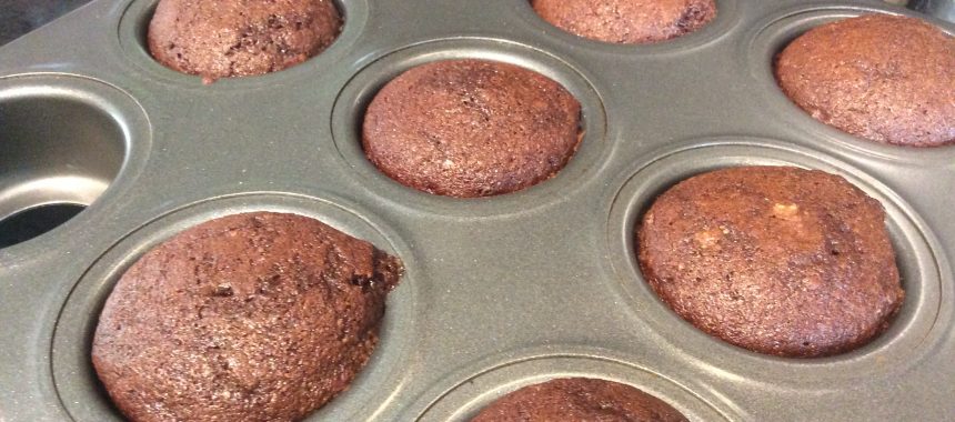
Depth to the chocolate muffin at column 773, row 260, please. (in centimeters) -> 24.2
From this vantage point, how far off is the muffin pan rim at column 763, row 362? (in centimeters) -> 22.6
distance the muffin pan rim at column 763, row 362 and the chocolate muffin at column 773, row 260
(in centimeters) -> 2.8
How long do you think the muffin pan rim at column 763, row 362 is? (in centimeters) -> 8.3
